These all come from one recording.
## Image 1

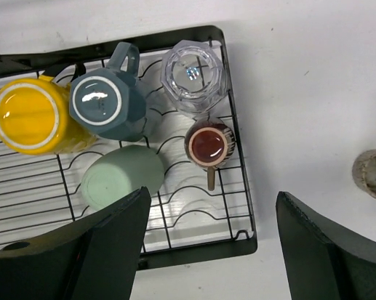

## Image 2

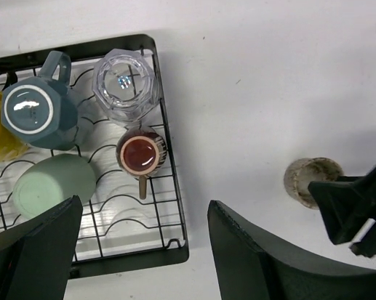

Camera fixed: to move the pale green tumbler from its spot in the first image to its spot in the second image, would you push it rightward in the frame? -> No.
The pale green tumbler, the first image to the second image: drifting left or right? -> Left.
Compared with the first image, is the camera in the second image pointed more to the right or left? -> Right.
